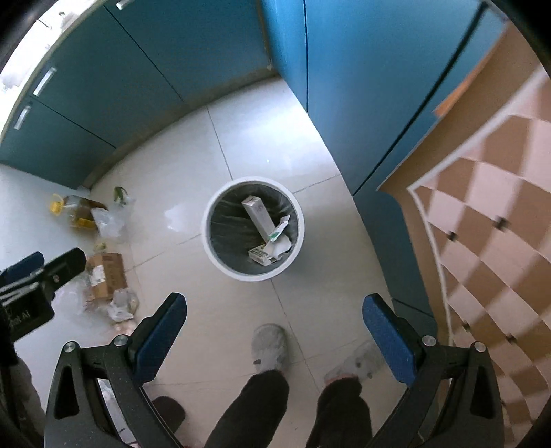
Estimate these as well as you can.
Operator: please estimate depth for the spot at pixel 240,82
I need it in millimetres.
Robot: About 780 millimetres.
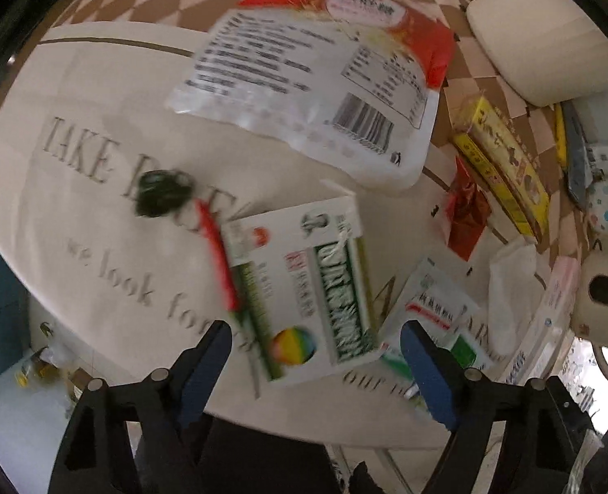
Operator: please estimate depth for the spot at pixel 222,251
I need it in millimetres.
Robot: About 128 millimetres.
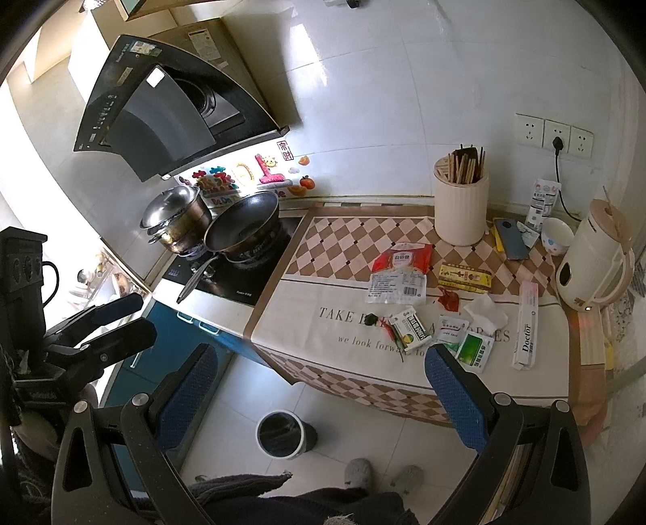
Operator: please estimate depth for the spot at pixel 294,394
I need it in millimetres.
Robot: About 1306 millimetres.
